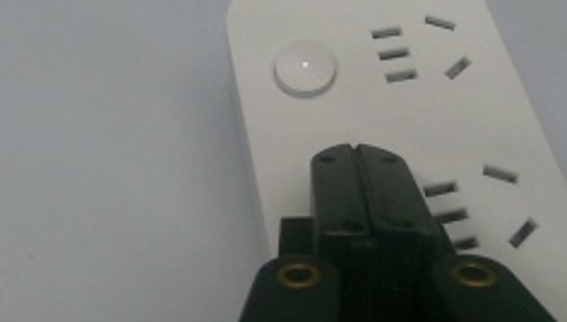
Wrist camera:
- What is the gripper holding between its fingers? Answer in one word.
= Nothing
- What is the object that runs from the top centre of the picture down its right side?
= It is a white power strip.
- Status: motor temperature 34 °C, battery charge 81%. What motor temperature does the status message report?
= The motor temperature is 34 °C.
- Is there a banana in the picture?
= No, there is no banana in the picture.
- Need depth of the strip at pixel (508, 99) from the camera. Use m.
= 0.133
